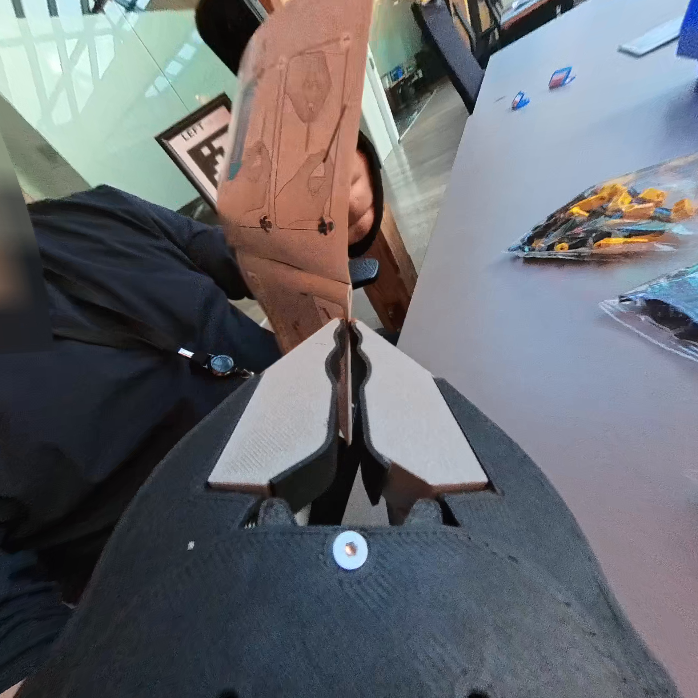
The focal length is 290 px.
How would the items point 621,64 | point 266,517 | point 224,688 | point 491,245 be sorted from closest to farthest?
1. point 224,688
2. point 266,517
3. point 491,245
4. point 621,64

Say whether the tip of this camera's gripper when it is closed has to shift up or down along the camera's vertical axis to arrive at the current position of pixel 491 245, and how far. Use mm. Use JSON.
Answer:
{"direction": "up", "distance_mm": 93}

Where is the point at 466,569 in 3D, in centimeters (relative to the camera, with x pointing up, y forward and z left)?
(-3.6, 4.7, -1.9)

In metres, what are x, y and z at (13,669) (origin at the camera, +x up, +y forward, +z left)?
(-0.199, 0.182, 0.209)

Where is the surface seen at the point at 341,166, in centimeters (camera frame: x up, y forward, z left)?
(7.1, 11.5, 0.3)

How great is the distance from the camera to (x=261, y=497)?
62 millimetres

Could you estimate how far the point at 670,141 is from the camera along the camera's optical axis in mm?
277

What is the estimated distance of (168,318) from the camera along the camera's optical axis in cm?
35.3

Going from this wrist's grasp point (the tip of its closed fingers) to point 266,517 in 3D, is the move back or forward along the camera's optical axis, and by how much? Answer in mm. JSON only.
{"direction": "back", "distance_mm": 95}

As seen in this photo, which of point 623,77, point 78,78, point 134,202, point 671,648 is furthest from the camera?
point 78,78

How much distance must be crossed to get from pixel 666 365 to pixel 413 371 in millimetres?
153

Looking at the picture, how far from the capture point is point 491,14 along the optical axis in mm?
2487

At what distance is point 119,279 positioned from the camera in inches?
13.16

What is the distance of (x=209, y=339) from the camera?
1.206 ft

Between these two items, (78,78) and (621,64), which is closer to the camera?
(621,64)

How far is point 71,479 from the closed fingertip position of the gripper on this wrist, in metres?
0.30

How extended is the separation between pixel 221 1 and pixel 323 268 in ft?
0.72

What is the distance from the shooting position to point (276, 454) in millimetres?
70

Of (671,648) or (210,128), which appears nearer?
(671,648)

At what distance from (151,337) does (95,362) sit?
55 mm

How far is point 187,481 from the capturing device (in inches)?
2.52

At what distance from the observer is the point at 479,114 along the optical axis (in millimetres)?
684

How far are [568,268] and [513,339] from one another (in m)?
0.08

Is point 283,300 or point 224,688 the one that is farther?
point 283,300

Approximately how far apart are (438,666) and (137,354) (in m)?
0.38

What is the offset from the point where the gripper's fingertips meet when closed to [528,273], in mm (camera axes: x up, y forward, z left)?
(50, 95, -152)

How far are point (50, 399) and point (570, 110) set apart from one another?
29.52 inches
